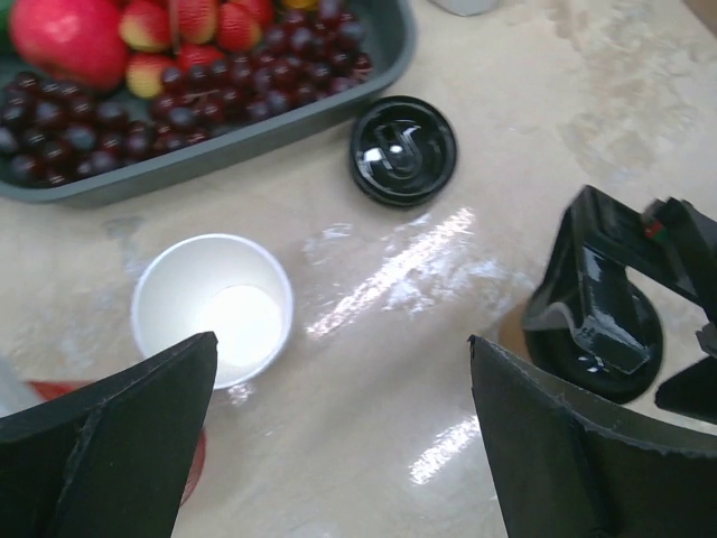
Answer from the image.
Projected onto the approach axis, the distance from the fingertips to the fruit tray near <389, 44> comes to 32.9 cm.
Projected onto the approach axis, the distance from the fingertips to the lid near <404, 150> comes to 24.0 cm.
Relative to the end effector, the fruit tray near <389, 44> falls on the right.
The side of the gripper that the lid near <404, 150> is on is the right.
